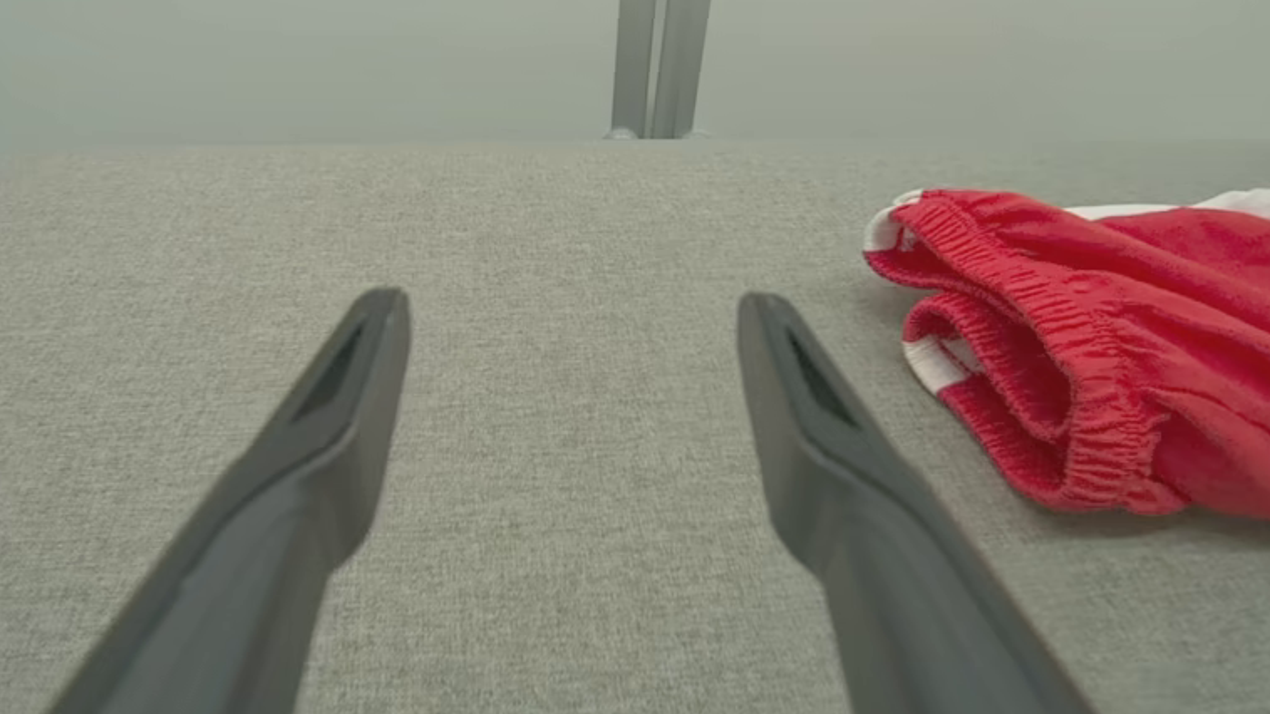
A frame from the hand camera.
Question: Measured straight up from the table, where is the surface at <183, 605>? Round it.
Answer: about 0.13 m

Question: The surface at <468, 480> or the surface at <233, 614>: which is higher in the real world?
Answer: the surface at <233, 614>

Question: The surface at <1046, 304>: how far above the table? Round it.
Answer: about 0.05 m

